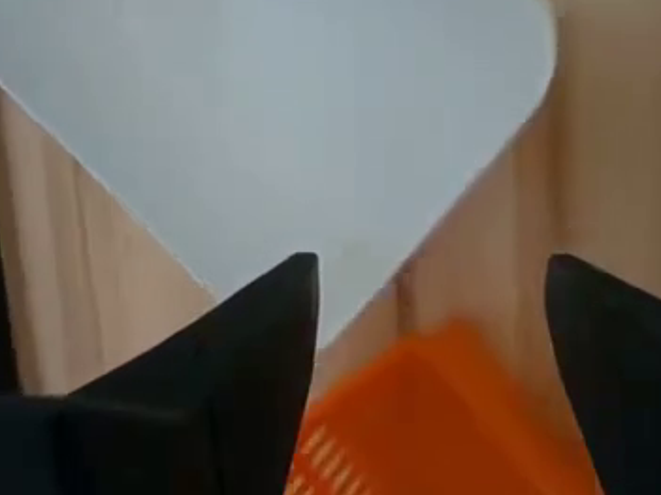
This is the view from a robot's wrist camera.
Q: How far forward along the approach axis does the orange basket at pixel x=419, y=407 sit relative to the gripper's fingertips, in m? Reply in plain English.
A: The along-axis distance from the fingertips to the orange basket works out to 0.114 m.
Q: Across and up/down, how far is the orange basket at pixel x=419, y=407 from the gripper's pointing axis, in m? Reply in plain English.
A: The sideways and vertical offset from the gripper's axis to the orange basket at pixel x=419, y=407 is 0.002 m right and 0.124 m down.
